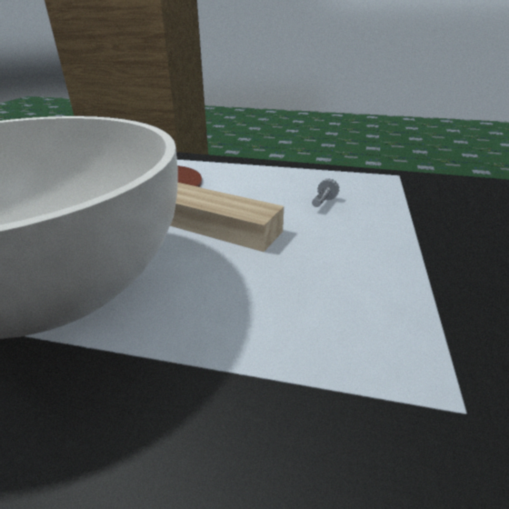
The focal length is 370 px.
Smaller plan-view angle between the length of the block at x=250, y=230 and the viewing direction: 62 deg
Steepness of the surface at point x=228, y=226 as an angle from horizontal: 90 deg
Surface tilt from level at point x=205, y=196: 0 deg
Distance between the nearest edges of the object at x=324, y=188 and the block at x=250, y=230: 0.04 meters
